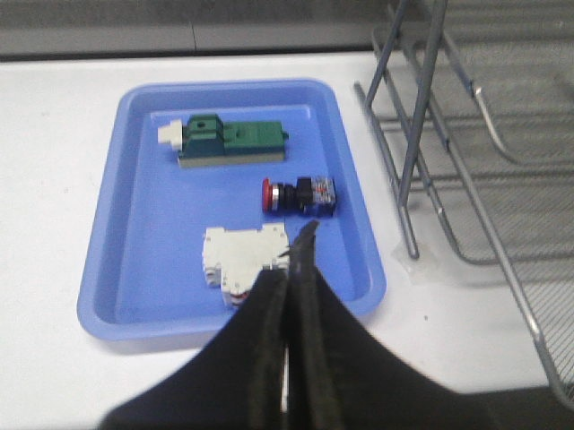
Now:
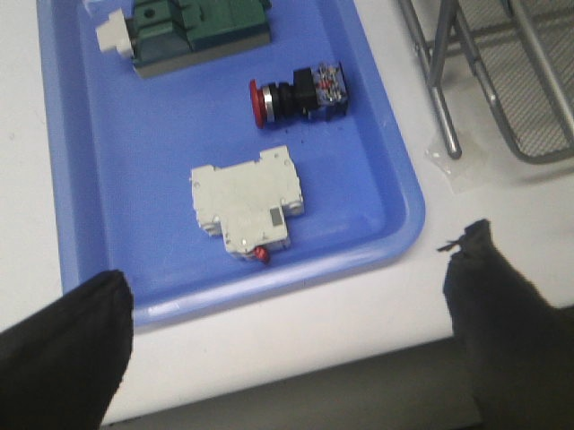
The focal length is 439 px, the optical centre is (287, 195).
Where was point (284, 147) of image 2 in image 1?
[282, 224]
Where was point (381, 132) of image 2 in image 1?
[358, 226]
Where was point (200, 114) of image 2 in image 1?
[220, 198]
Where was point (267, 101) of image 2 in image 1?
[275, 194]
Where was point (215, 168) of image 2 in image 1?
[225, 230]
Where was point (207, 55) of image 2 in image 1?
[235, 159]
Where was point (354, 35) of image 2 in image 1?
[346, 161]
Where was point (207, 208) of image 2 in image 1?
[213, 257]
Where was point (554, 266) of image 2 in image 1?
[489, 355]
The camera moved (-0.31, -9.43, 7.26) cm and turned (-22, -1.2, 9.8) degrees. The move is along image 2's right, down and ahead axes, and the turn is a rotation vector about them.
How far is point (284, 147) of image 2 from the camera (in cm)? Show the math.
Same point in image 1: (282, 224)
Lens distortion: small
Corrected for the turn = (282, 224) rotated by (22, 1.2, -9.8) degrees = (281, 51)
Disparity in y = 51 - 147 = -96 px
Pixels from centre = 51 - 195 = -144 px
Depth = (focal length * move down - pixels from centre * move ahead) / disparity = (439 * (-9.43) - (-144) * 7.26) / (-96) = (-4139.77 - (-1045.44)) / (-96) = -3094.33 / (-96) = 32.2 cm
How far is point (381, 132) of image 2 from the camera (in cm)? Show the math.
Same point in image 1: (358, 226)
Lens distortion: small
Corrected for the turn = (358, 226) rotated by (22, 1.2, -9.8) degrees = (361, 39)
Disparity in y = 39 - 132 = -93 px
Pixels from centre = 39 - 195 = -156 px
Depth = (focal length * move down - pixels from centre * move ahead) / disparity = (439 * (-9.43) - (-156) * 7.26) / (-93) = (-4139.77 - (-1132.56)) / (-93) = -3007.21 / (-93) = 32.3 cm
